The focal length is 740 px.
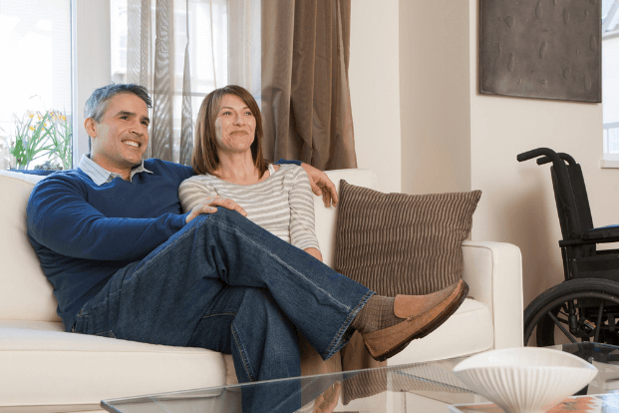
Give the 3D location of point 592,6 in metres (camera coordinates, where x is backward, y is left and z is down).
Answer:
(-3.14, -1.24, -0.88)

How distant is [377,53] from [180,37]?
2.95ft

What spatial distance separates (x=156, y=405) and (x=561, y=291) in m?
1.62

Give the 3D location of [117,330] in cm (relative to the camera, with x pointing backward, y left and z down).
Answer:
(-181, 46, 30)

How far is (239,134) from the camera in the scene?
2402mm

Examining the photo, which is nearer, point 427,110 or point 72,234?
point 72,234

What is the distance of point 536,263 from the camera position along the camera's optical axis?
122 inches

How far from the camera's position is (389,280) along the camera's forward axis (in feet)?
7.37

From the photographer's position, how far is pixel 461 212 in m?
2.30

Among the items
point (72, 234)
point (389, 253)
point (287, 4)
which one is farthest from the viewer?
point (287, 4)

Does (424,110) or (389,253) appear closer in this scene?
(389,253)

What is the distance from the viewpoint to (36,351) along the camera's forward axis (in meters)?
1.57

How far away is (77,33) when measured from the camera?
275cm

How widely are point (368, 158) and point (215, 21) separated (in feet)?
2.85

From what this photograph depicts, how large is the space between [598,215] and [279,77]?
156 cm

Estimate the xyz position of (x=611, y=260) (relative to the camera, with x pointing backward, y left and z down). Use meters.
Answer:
(-2.41, -1.01, 0.18)

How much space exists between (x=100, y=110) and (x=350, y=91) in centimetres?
117

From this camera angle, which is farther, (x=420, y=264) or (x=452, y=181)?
(x=452, y=181)

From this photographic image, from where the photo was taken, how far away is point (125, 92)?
236cm

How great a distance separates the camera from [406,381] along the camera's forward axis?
1304 mm

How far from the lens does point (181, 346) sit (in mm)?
1786

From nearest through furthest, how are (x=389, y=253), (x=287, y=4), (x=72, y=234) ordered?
1. (x=72, y=234)
2. (x=389, y=253)
3. (x=287, y=4)

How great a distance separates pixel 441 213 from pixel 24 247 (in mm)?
1221
